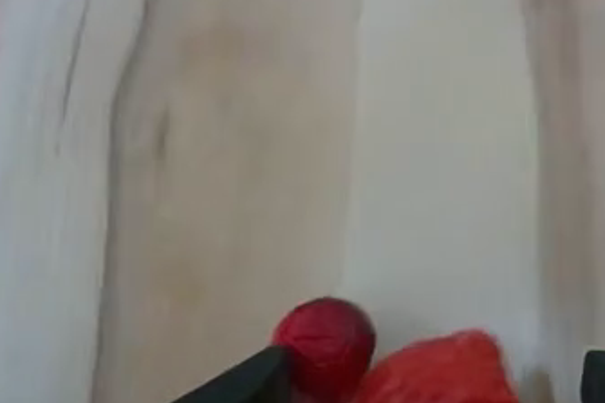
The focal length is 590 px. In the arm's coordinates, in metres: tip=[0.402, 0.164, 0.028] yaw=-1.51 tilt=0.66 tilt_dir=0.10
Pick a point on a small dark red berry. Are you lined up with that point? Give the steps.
Small dark red berry: at (324, 353)
Where the gripper would land if it went straight down: (440, 373)
Error right in the picture ~ -0.021 m
Error up in the picture ~ 0.003 m
Picture right, in the arm's axes = (cos(yaw), sin(yaw)) = (cos(-1.51), sin(-1.51)) = (0.061, -0.998)
Picture up, in the arm's axes = (-sin(yaw), cos(yaw)) = (0.998, 0.061)
Move = error right * picture right + error up * picture up = -0.021 * (0.061, -0.998) + 0.003 * (0.998, 0.061) = (0.002, 0.021) m
Goal = tip + move = (0.402, 0.164) + (0.002, 0.021) = (0.404, 0.185) m
Length of the move = sqrt(0.002**2 + 0.021**2) = 0.021 m
Lined up (within 0.02 m)? 0.021 >= 0.02, so no
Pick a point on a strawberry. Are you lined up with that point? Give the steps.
Strawberry: at (439, 402)
Where the gripper would land if it went straight down: (440, 373)
Error right in the picture ~ 0.000 m
Error up in the picture ~ -0.006 m
Picture right, in the arm's axes = (cos(yaw), sin(yaw)) = (cos(-1.51), sin(-1.51)) = (0.061, -0.998)
Picture up, in the arm's axes = (-sin(yaw), cos(yaw)) = (0.998, 0.061)
Move = error right * picture right + error up * picture up = 0.000 * (0.061, -0.998) + (-0.006) * (0.998, 0.061) = (-0.006, 0.000) m
Goal = tip + move = (0.402, 0.164) + (-0.006, 0.000) = (0.396, 0.164) m
Length of the move = sqrt((-0.006)**2 + 0.000**2) = 0.006 m
Lined up (within 0.02 m)? 0.006 < 0.02, so yes
